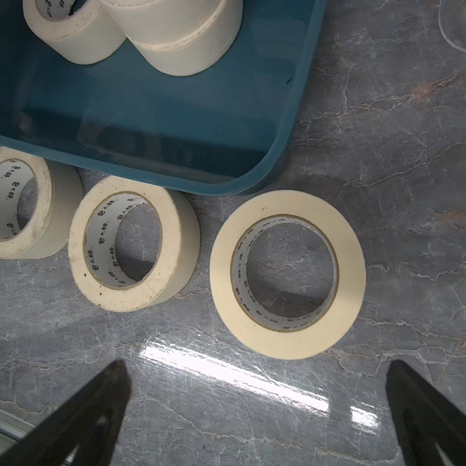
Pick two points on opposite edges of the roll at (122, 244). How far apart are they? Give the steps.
True size ~ 12.1 cm
Endpoints: (70, 232), (196, 263)
Apparent size = sqrt((196 - 70)**2 + (263 - 232)**2) = 130 px
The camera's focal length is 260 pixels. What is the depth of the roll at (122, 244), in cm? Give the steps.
Depth = focal length * true size / apparent size = 260 * 12.1 / 130 = 24.2 cm
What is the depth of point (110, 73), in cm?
29.3
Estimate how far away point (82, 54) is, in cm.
28.4
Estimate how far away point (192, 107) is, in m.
0.263
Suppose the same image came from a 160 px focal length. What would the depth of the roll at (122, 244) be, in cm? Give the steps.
Depth = focal length * true size / apparent size = 160 * 12.1 / 130 = 14.9 cm
